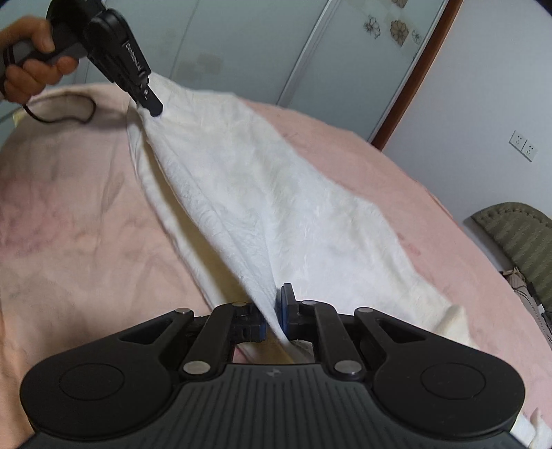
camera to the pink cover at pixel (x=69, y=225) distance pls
146 mm.

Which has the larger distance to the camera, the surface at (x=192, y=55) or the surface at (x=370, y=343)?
The surface at (x=192, y=55).

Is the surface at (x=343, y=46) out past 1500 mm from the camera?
No.

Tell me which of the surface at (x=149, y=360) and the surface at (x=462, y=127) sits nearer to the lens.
The surface at (x=149, y=360).

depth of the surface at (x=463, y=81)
943 mm.

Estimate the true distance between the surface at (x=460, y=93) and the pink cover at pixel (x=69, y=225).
1628 mm.

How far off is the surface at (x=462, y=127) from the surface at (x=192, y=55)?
1318 mm.

